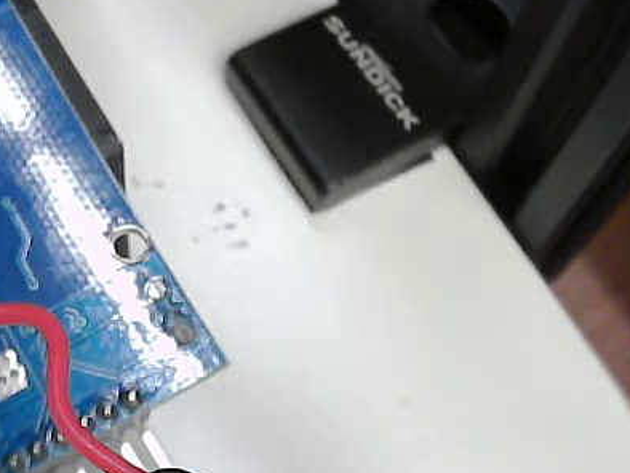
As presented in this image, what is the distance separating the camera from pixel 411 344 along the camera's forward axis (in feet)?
0.924

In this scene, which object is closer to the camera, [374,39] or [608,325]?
[374,39]

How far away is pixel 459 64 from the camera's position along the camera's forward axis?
0.998 ft

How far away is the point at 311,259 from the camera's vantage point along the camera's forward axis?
0.945 feet

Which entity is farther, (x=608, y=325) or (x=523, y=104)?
(x=608, y=325)

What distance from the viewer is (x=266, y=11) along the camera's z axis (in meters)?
0.317

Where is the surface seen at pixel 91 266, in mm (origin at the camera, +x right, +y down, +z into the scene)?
(-42, 5, 204)

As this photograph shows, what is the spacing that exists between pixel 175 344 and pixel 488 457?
106mm

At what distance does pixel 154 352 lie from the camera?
0.198 m

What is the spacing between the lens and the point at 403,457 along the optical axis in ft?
0.884

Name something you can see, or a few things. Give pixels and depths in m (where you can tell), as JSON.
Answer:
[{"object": "red wire", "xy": [61, 376]}, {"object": "black block", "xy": [358, 88], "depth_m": 0.295}]

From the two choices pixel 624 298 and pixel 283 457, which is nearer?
pixel 283 457

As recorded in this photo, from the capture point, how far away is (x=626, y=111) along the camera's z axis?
9.24 inches

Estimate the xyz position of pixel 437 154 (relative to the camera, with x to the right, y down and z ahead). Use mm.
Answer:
(34, -23, 305)

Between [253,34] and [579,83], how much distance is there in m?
0.102

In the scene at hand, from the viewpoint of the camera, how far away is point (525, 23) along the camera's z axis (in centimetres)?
25.4

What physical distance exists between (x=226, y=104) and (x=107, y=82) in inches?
1.33

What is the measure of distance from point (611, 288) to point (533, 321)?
1.020ft
